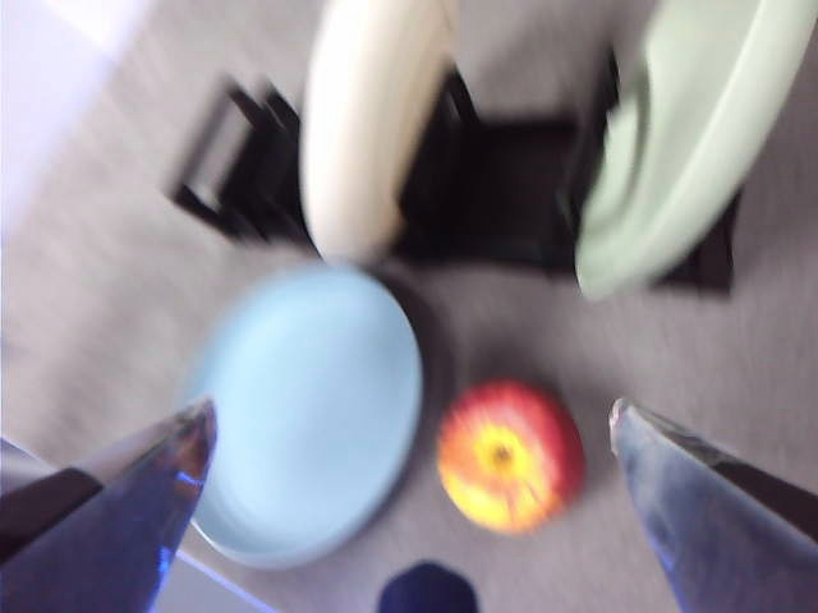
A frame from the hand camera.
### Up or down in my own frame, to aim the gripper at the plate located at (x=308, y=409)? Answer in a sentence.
It's down.

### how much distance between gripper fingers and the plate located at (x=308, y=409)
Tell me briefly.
roughly 28.7 cm

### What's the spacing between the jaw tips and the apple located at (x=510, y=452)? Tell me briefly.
roughly 14.9 cm

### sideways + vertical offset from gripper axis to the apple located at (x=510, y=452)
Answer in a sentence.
Shift 4.3 cm right and 9.0 cm down.

